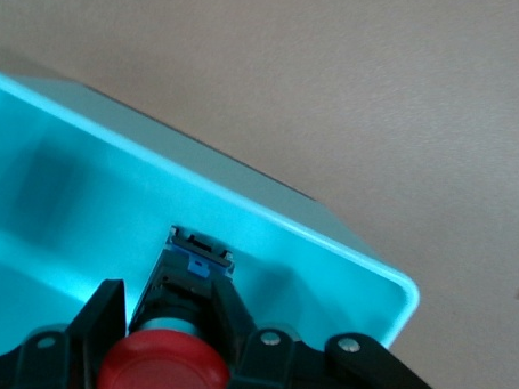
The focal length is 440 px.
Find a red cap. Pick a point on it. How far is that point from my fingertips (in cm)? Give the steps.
Where the fingertips would meet: pixel (168, 303), depth ≈ 16.4 cm
Red cap: pixel (163, 373), depth ≈ 11.9 cm
Forward = object depth - fingertip depth = 11.9 - 16.4 = -4.5 cm
Right of the fingertips ≈ 0.2 cm
Down from the fingertips ≈ 0.2 cm
Total distance = sqrt(forward^2 + right^2 + down^2) = sqrt((-4.5)^2 + 0.2^2 + 0.2^2) = 4.5 cm
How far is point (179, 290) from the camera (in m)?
0.15
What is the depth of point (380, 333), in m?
0.13
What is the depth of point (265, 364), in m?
0.10
